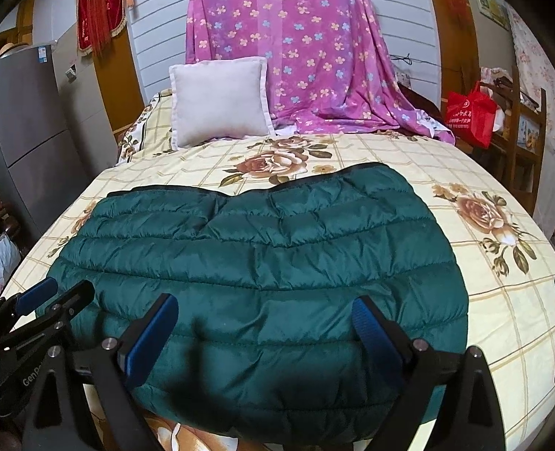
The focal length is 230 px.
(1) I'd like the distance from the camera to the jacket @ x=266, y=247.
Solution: Around 18.3 cm.
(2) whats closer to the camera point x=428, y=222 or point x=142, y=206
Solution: The closer one is point x=428, y=222.
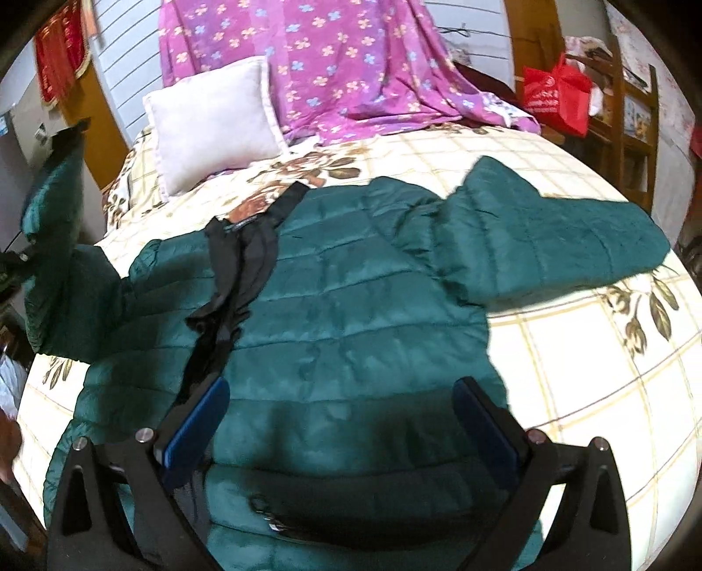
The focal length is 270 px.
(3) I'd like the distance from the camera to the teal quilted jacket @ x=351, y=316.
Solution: Around 20.5 cm.
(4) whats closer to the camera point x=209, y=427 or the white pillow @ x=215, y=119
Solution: The closer one is point x=209, y=427.
